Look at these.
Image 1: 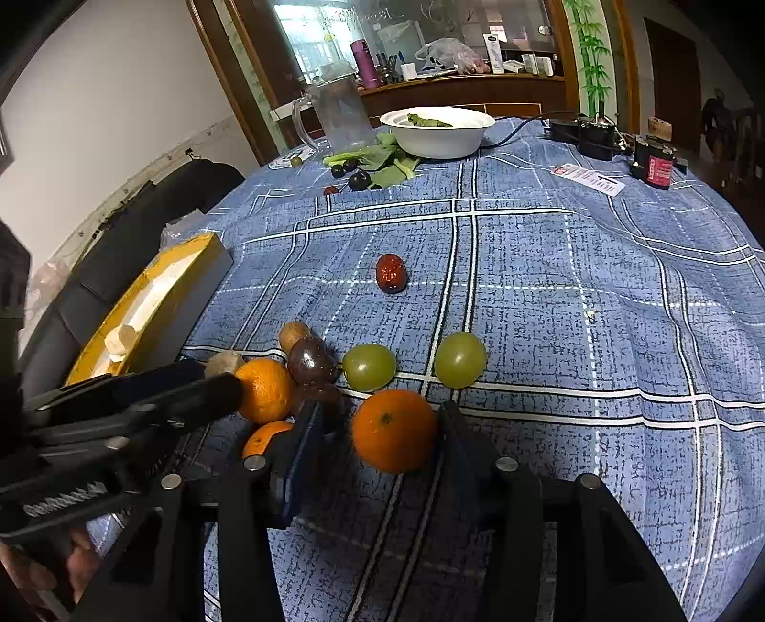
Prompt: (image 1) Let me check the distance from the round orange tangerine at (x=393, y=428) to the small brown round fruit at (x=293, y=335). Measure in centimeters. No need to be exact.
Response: Best guess: 9 cm.

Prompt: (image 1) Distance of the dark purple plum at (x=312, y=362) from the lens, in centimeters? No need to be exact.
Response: Estimated at 15 cm.

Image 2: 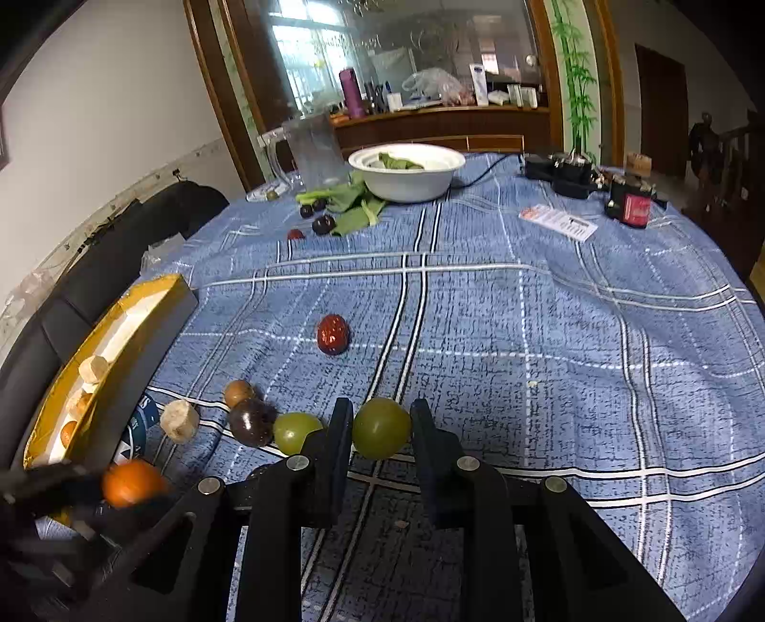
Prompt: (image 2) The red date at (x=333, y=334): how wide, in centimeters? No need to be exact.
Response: It measures about 2 cm.

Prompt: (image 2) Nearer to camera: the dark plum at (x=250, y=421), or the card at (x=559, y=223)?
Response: The dark plum is closer.

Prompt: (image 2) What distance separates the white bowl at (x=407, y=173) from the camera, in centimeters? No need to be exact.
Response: 29 cm or so.

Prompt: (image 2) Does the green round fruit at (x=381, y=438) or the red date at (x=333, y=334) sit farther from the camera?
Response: The red date is further.

